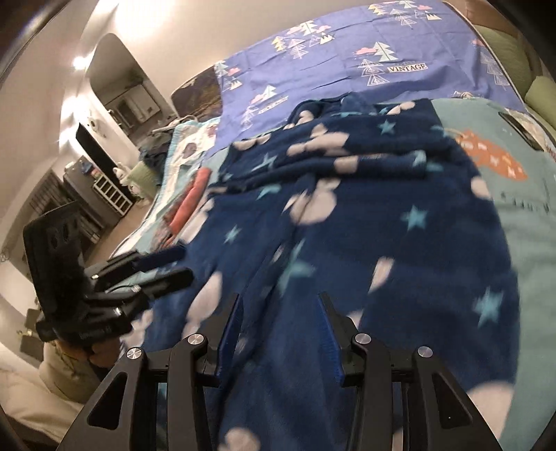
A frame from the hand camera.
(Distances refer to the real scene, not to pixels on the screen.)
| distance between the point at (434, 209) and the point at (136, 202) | 431 cm |
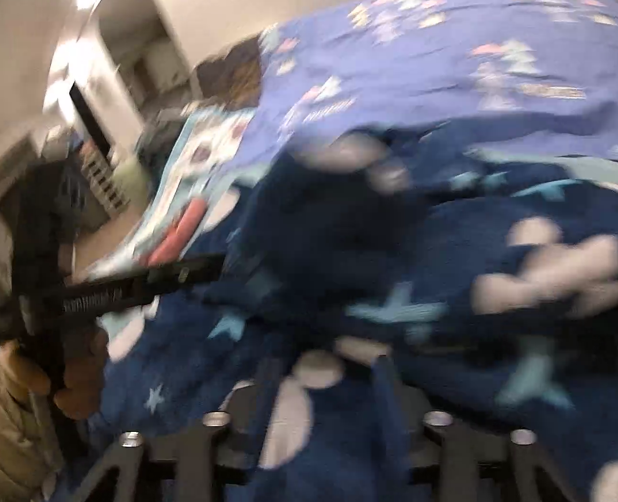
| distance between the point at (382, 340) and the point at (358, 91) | 78 cm |
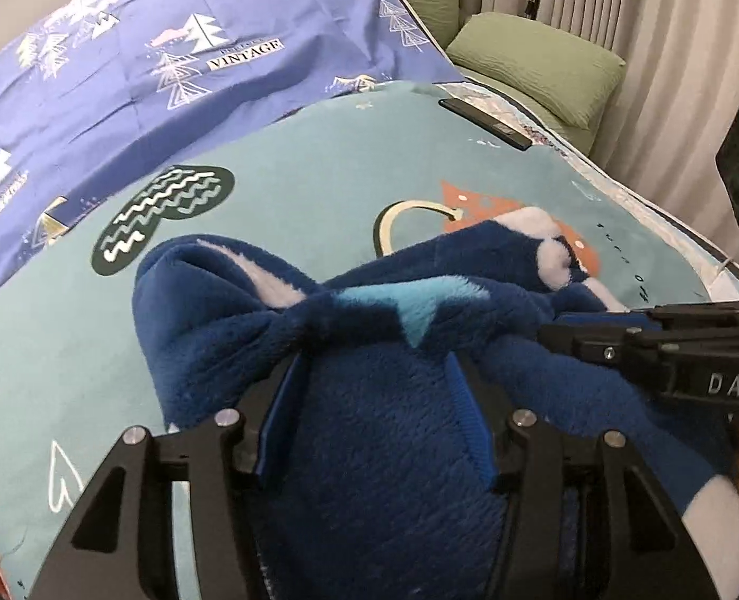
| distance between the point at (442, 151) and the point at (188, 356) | 29 cm |
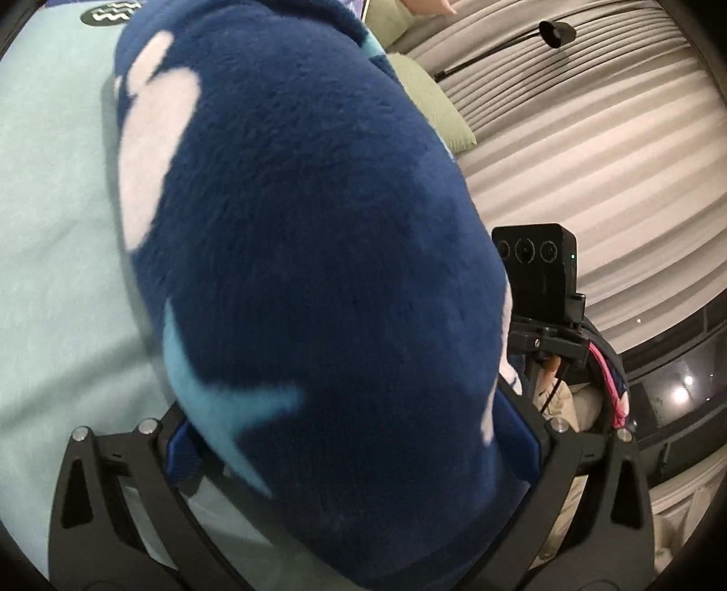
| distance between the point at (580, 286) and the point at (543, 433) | 125 cm |
